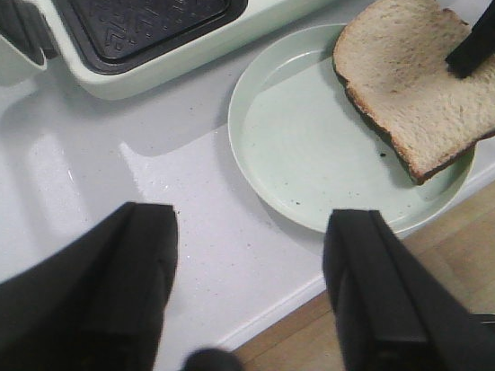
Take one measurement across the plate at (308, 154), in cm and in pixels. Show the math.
Actual size ≈ 17.8 cm
Edges: (252, 62), (419, 226)
Size in the image = sqrt((419 - 252)^2 + (226 - 62)^2) = 234 px
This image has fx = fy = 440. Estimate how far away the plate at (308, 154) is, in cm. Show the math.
Depth = focal length * actual size / size in the image = 440 * 17.8 / 234 = 33.5 cm
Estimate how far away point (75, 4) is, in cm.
35.8
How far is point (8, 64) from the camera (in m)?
0.259
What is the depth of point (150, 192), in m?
0.339
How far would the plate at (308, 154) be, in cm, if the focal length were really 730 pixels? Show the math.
Depth = focal length * actual size / size in the image = 730 * 17.8 / 234 = 55.5 cm
